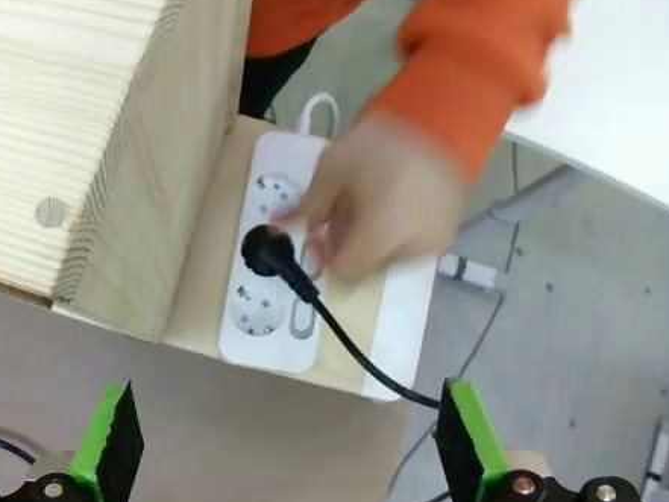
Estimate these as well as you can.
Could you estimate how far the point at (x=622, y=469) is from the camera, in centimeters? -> 149.2
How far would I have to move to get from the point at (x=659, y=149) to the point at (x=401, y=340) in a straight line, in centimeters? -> 47.8
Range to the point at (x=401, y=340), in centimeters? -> 43.1
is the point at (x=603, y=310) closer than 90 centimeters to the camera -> no
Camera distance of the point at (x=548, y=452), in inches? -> 56.9
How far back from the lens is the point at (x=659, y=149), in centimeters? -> 63.8
